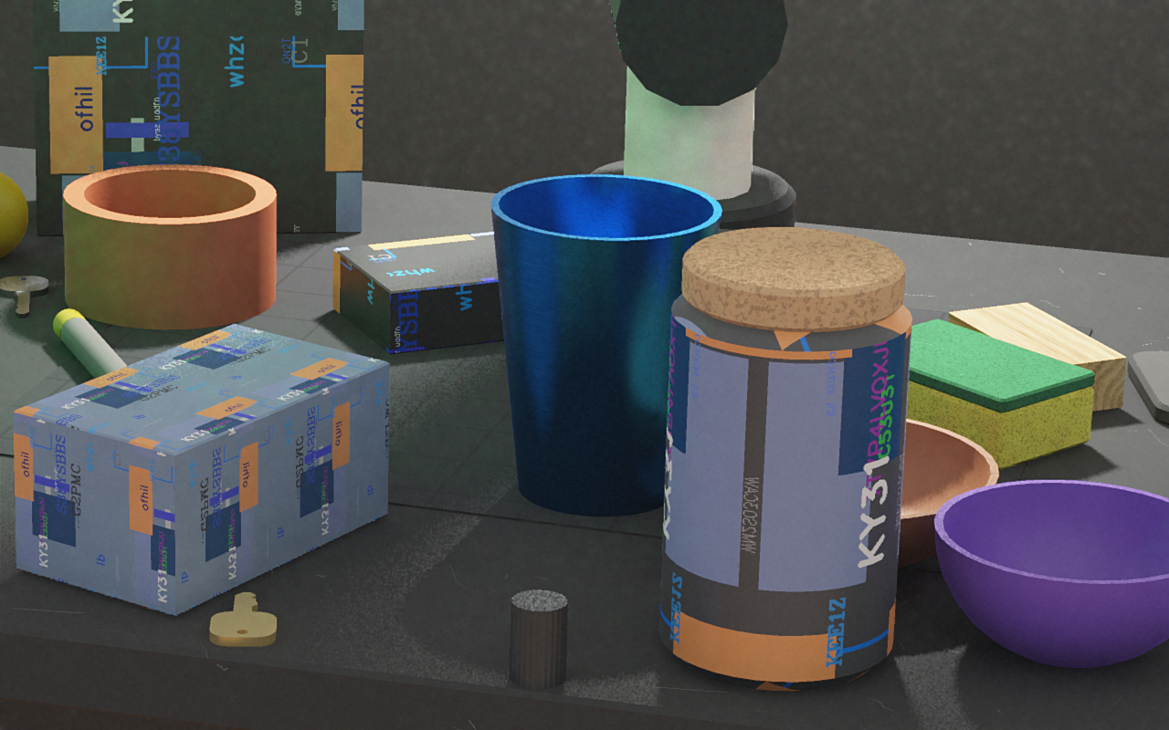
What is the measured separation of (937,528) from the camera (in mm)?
1360

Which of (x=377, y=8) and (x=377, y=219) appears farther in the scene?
(x=377, y=8)

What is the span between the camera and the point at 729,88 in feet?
5.70

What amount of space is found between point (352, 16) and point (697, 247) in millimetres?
506

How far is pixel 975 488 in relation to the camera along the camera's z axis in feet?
4.77

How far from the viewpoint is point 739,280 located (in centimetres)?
129.0

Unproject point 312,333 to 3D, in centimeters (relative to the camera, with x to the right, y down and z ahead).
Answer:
(-11.8, -1.4, 168.0)

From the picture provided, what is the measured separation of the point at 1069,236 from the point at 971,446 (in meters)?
0.65

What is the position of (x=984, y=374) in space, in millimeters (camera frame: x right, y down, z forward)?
(161, 4, 1558)

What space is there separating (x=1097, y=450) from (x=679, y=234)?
0.23 m

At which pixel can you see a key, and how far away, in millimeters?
(23, 291), 1718 millimeters

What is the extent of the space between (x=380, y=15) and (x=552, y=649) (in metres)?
0.89

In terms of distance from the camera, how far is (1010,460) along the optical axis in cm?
154.1

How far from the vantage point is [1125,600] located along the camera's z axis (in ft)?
4.33

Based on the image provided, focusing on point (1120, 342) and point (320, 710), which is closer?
point (320, 710)

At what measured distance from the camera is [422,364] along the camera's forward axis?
1645mm

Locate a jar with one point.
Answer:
[784,457]

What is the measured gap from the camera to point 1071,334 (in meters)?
1.64

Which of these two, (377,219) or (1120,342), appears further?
(377,219)
